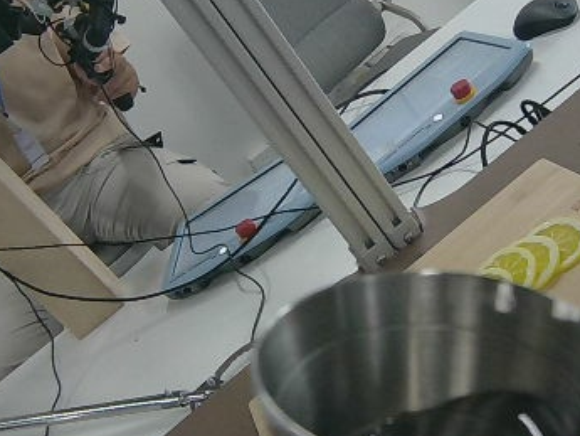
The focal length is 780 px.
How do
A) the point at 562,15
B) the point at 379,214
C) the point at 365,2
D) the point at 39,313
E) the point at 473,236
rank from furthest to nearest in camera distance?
1. the point at 365,2
2. the point at 39,313
3. the point at 562,15
4. the point at 379,214
5. the point at 473,236

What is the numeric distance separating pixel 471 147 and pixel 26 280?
0.730 meters

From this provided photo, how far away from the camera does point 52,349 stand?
1.380 metres

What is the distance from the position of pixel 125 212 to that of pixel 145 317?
0.368 m

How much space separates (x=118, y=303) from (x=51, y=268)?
0.123m

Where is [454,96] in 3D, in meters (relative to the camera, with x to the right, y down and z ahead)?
(0.227, -0.167, 1.059)

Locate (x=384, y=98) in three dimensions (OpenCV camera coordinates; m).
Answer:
(0.149, -0.190, 1.229)

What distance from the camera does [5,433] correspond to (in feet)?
4.057

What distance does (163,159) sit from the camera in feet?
5.178

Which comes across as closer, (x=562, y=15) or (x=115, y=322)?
(x=562, y=15)

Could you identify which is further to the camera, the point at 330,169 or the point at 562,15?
the point at 562,15

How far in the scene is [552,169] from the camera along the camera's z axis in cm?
64.4

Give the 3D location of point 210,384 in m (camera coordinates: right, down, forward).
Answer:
(-0.092, 0.196, 0.951)

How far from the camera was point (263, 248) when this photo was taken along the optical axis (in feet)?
3.761

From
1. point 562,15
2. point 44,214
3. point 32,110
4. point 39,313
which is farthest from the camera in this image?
point 32,110

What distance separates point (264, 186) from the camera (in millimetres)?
1267

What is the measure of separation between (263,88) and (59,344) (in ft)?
2.895

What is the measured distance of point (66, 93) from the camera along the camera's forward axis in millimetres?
1695

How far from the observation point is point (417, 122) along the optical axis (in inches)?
43.32

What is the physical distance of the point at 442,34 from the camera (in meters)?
1.377

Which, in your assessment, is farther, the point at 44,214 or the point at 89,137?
the point at 89,137

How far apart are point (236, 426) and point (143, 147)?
104.2 centimetres

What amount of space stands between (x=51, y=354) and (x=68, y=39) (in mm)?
526
